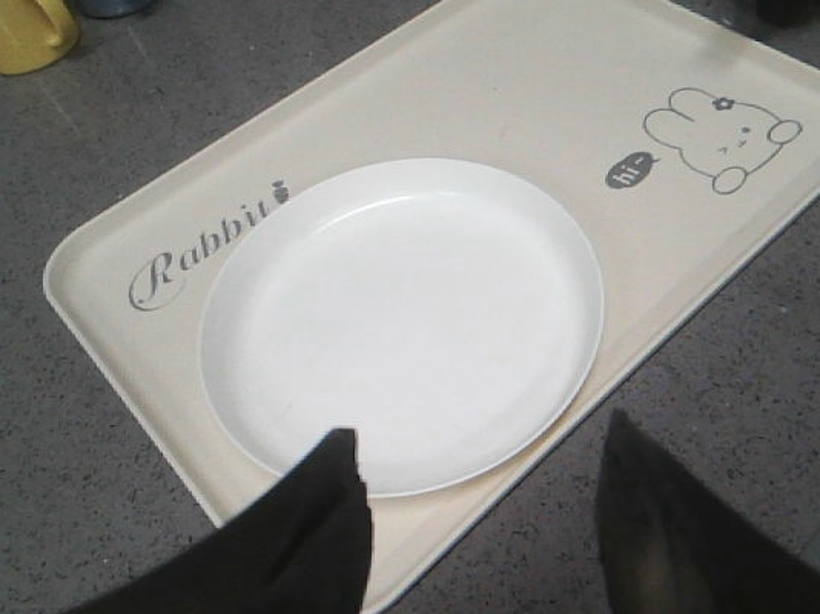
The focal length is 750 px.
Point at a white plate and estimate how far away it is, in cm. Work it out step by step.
Position in the image: (415, 306)
Endpoints: (216, 282), (589, 366)
Span in pixels = sqrt((589 - 216)^2 + (366 - 282)^2) = 382 px
Actual span: about 18.2 cm
Depth = focal length * actual span / span in pixels = 750 * 18.2 / 382 = 35.7 cm
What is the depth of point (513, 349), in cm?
34.3
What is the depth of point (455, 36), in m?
0.487
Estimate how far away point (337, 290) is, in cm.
37.3
